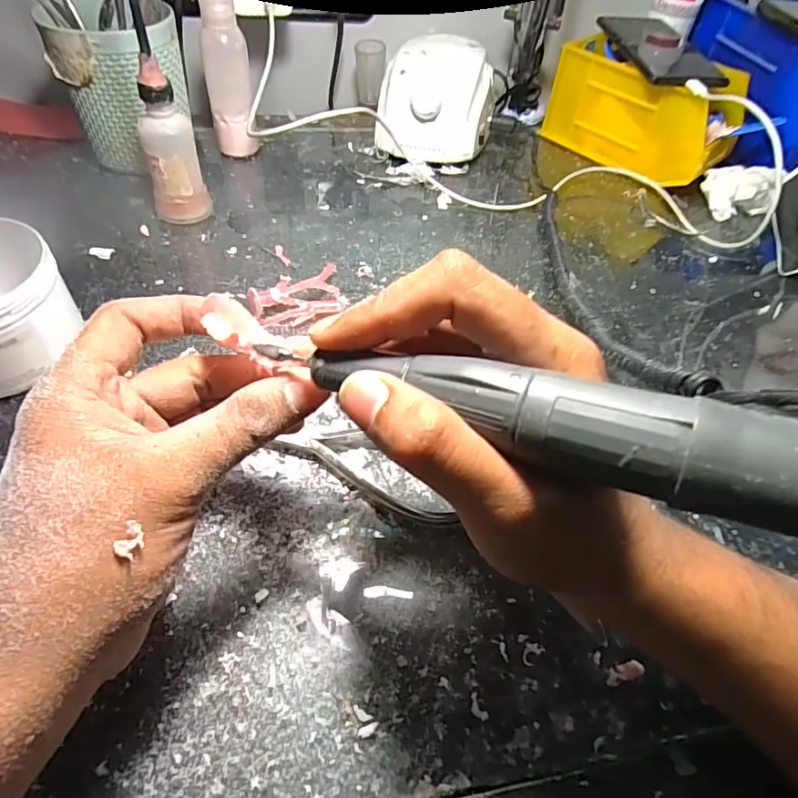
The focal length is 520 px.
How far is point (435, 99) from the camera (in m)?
0.47
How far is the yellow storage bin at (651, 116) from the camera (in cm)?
52.8
